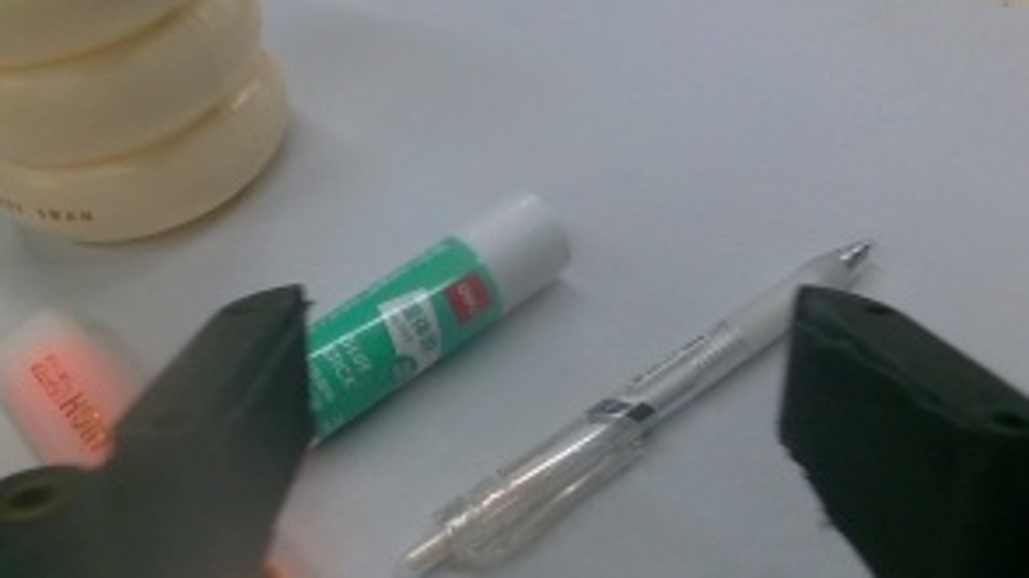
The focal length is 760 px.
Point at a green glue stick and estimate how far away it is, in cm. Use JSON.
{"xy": [467, 281], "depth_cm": 18.8}
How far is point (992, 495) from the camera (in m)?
0.066
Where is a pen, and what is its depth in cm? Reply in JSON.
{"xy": [502, 513], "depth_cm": 16.9}
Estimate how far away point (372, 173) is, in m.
0.257
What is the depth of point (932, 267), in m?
0.204
